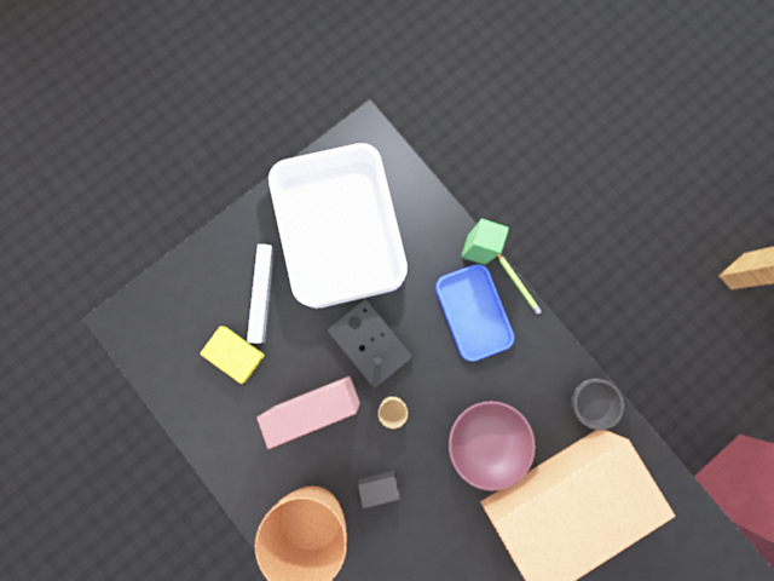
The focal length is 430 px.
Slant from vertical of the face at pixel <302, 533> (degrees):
90
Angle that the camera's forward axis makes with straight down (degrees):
6
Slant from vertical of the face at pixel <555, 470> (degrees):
0
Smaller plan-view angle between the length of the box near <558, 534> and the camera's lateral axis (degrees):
30
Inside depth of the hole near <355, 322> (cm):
1.0
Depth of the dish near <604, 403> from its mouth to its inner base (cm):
2.3
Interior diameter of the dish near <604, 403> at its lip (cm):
7.4
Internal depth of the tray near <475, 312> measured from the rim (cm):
1.5
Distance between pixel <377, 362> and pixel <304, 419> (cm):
13.4
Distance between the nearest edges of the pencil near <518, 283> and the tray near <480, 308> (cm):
3.2
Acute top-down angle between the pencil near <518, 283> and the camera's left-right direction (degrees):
56
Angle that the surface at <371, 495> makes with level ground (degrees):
0
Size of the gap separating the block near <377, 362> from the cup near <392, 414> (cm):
2.5
